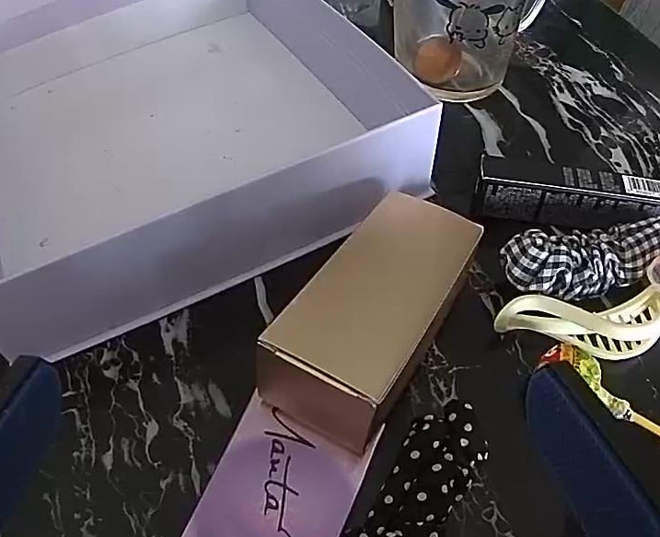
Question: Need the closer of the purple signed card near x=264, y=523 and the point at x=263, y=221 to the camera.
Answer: The purple signed card near x=264, y=523.

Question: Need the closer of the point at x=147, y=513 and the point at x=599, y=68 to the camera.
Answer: The point at x=147, y=513.

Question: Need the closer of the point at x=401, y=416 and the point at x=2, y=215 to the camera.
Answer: The point at x=401, y=416.

